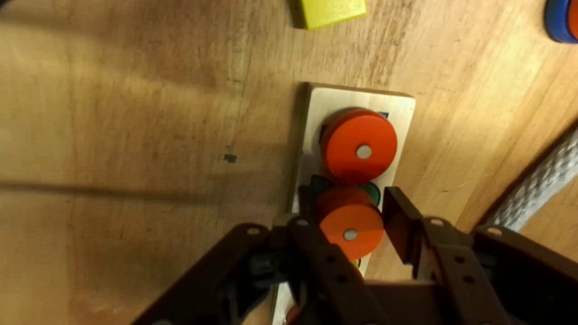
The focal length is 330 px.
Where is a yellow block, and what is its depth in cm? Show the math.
Location: (318, 15)
Endpoints: (304, 14), (363, 14)
Apparent size = 363 - 304 = 59 px
Real size ≈ 2.6 cm
Distance from the camera = focal length × real size / apparent size = 330 × 2.6 / 59 = 14.5 cm
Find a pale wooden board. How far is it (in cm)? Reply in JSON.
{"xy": [332, 98], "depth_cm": 15.3}
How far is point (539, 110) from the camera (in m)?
0.186
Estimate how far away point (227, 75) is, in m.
0.155
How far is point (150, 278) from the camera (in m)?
0.199
